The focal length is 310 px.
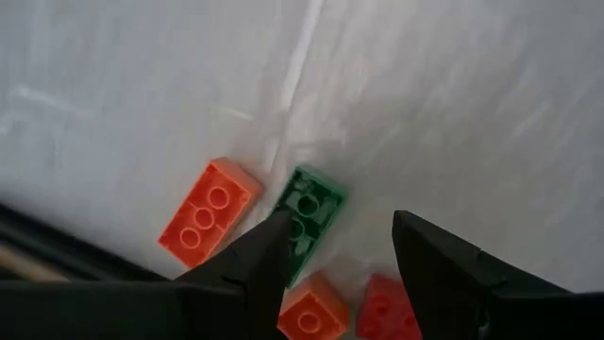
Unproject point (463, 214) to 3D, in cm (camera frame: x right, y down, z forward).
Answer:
(9.2, 2.4, 17.5)

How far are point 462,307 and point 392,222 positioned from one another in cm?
12.1

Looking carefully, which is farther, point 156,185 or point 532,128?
point 156,185

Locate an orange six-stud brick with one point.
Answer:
(209,212)

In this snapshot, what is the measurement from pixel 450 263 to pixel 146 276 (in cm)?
21.1

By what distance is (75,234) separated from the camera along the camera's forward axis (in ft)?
0.743

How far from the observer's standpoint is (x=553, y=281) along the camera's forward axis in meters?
0.171

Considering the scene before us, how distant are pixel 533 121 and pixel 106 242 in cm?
28.5

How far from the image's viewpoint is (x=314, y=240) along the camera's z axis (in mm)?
172

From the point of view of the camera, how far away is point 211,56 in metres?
0.186

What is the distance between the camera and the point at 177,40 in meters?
0.189

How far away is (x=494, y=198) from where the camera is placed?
17.0 cm

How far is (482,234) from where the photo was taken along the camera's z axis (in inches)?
6.87

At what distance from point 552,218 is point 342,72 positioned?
0.142 m

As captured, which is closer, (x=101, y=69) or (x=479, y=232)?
(x=479, y=232)

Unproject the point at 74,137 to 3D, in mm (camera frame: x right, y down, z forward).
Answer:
(-163, -25, 214)

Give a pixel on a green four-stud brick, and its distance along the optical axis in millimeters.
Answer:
(307,212), 168 millimeters

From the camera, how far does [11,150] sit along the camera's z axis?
0.740 ft
